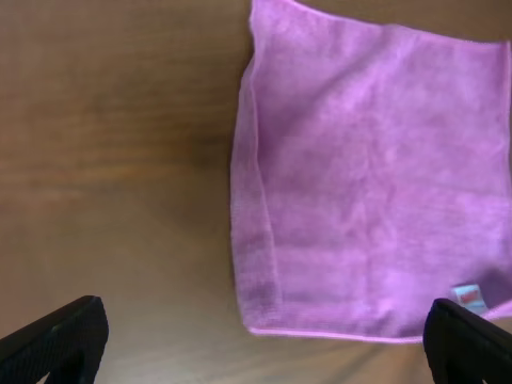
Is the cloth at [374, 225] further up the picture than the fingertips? Yes.
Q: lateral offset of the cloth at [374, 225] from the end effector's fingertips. Relative to the jaws, the side-to-side position of the cloth at [374, 225] is 10 cm right.
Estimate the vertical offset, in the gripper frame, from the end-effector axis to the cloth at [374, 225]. The up/down move of the end effector in its own frame that lines it up with the cloth at [374, 225] is 9 cm down.
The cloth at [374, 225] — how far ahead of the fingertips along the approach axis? Only counting the approach direction, the cloth at [374, 225] is forward of the fingertip plane by 19 cm.
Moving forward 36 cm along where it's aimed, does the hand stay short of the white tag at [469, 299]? No.
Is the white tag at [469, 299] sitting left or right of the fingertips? Measured against the claw, the white tag at [469, 299] lies right.
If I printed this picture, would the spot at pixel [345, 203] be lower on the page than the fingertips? No.
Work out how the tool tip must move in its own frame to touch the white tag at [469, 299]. Using the gripper's own axes, the move from the fingertips to the white tag at [469, 299] is 18 cm right, 14 cm down and 16 cm forward.
